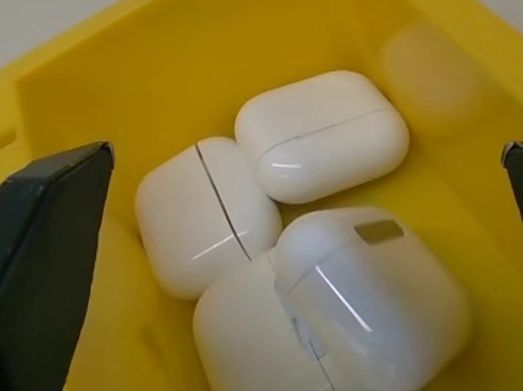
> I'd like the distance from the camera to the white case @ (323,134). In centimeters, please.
16.7 cm
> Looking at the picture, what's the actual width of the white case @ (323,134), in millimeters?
46 mm
